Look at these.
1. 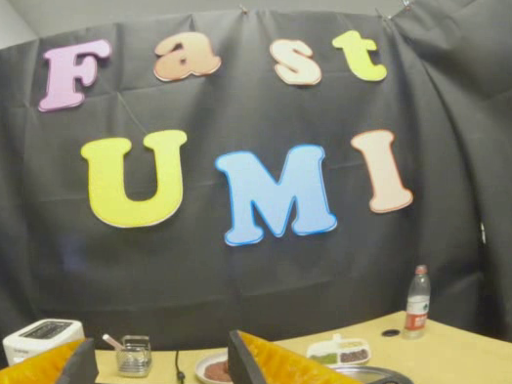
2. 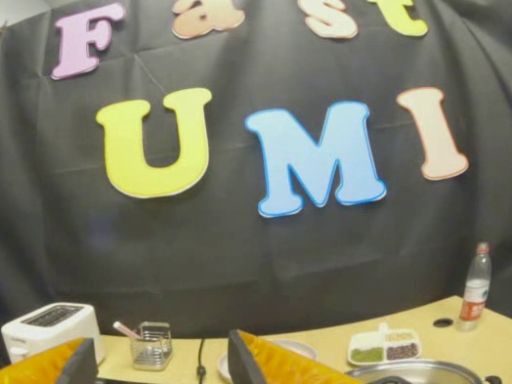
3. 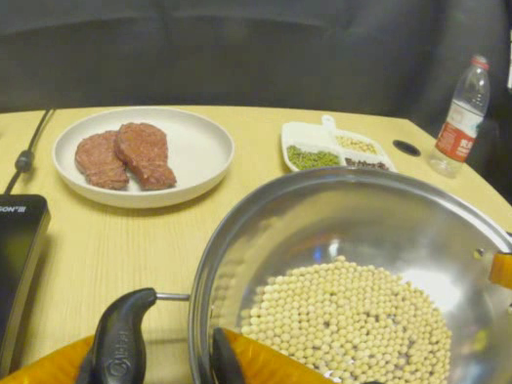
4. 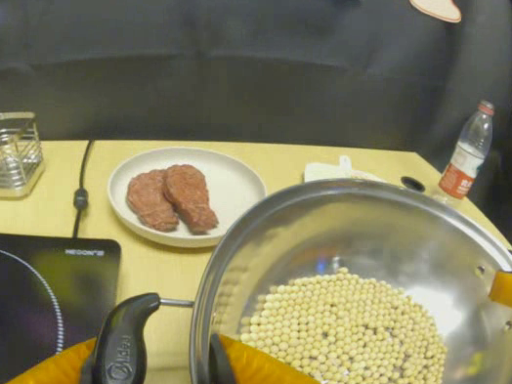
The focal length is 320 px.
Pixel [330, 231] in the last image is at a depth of 25.8 centimetres.
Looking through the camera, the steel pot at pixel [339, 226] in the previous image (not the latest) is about 26.4 centimetres away.
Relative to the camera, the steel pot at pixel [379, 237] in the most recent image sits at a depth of 27.4 centimetres.
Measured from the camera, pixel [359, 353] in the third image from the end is 58.4 centimetres away.
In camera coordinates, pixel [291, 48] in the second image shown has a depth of 93.5 centimetres.
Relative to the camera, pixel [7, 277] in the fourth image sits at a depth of 19.3 centimetres.
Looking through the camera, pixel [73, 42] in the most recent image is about 42.6 centimetres away.
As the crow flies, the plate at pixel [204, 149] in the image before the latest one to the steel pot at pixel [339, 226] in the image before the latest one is 21.8 centimetres.
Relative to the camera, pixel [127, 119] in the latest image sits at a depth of 56.4 centimetres.
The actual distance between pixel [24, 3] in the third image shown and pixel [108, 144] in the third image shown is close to 34.9 centimetres.
